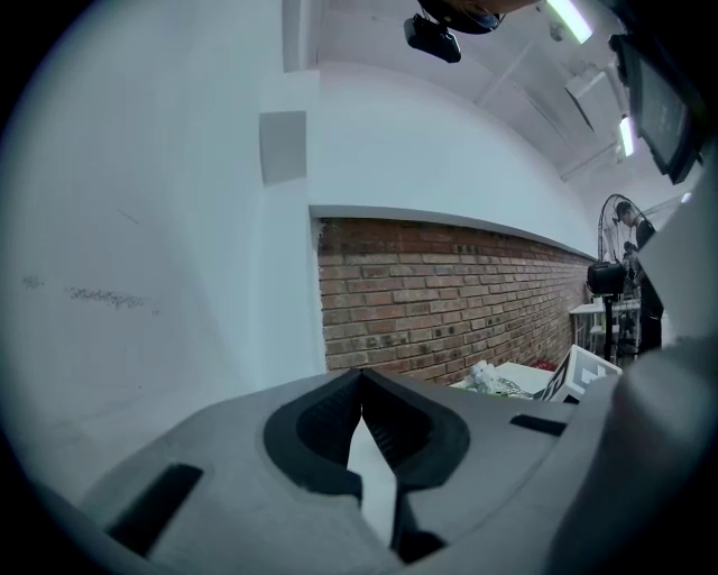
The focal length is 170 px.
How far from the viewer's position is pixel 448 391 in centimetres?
7.5

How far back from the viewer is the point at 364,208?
2.016 feet

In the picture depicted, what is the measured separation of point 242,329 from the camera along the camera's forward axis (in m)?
0.353

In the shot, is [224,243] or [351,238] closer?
[224,243]

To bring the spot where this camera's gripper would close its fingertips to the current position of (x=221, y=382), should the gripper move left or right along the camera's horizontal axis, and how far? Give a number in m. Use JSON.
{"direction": "left", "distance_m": 0.262}

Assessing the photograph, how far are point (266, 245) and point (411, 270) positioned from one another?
0.599m

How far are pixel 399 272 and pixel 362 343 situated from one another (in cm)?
34.9

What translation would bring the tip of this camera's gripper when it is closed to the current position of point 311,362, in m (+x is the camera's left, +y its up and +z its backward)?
(0.142, -0.153, -0.319)

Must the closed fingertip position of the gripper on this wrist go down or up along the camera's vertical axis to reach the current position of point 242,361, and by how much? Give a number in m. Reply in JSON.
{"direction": "down", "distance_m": 0.120}

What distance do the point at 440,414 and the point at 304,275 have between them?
0.457 meters

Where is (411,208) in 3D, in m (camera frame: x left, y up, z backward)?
(-0.205, 0.318, -0.637)

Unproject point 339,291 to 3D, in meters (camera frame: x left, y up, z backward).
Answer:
(0.087, -0.020, -0.683)

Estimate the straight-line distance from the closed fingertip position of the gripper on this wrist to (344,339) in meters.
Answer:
0.572

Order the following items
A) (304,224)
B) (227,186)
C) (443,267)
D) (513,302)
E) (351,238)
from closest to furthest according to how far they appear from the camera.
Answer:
(227,186)
(304,224)
(351,238)
(443,267)
(513,302)

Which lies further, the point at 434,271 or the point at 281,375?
the point at 434,271

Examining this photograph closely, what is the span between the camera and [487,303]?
832 mm

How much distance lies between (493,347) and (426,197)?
89.2 cm

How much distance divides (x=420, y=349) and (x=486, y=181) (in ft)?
3.486

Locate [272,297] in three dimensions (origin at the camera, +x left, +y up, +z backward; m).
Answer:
(0.244, -0.029, -0.435)

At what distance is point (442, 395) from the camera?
0.071 metres

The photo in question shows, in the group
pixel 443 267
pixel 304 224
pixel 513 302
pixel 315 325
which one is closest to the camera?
pixel 304 224

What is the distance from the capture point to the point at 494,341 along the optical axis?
31.72 inches

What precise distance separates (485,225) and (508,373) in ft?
2.451

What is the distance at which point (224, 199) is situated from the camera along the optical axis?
281 mm

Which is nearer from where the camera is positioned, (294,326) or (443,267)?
(294,326)

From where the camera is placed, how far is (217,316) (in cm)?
26.0

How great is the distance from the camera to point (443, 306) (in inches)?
30.26
